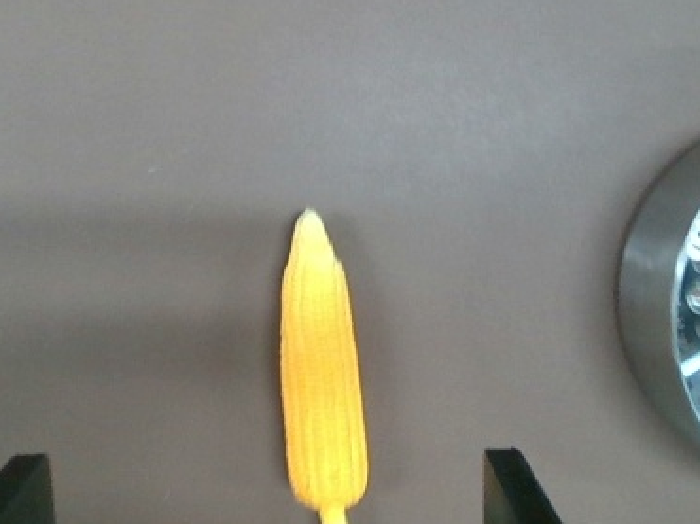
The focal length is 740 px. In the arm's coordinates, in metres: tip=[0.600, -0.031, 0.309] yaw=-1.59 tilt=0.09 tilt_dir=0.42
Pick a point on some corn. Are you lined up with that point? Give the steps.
Corn: pixel (320, 377)
Where the gripper would land: (313, 277)
Gap right in the image ~ 0.004 m
Gap up in the image ~ -0.058 m
Image right, in the arm's axes = (cos(yaw), sin(yaw)) = (cos(-1.59), sin(-1.59)) = (-0.019, -1.000)
Image up, in the arm's axes = (-sin(yaw), cos(yaw)) = (1.000, -0.019)
Move = gap right * image right + gap up * image up = 0.004 * (-0.019, -1.000) + (-0.058) * (1.000, -0.019) = (-0.058, -0.003) m
New position = tip + move = (0.600, -0.031) + (-0.058, -0.003) = (0.542, -0.034) m
Distance to move = sqrt((-0.058)**2 + (-0.003)**2) = 0.058 m
Lined up (within 0.02 m)? 0.058 >= 0.02, so no
